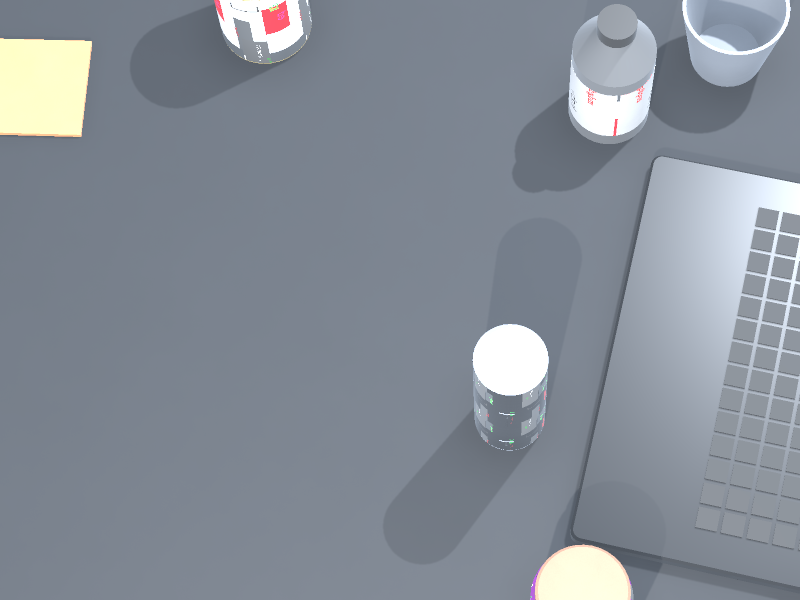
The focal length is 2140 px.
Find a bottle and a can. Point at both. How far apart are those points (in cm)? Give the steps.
Bottle: at (611, 76), depth ≈ 160.1 cm
Can: at (510, 386), depth ≈ 148.3 cm
Offset across the image ≈ 24.2 cm
Depth offset = 160.1 − 148.3 = 11.8 cm
Total distance = √(offset across the image² + depth offset²) = √(24.2² + 11.8²) = 26.9 cm
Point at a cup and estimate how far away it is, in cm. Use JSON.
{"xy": [732, 35], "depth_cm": 172.4}
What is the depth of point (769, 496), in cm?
157.2
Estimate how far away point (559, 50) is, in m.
1.730
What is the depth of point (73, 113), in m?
1.723
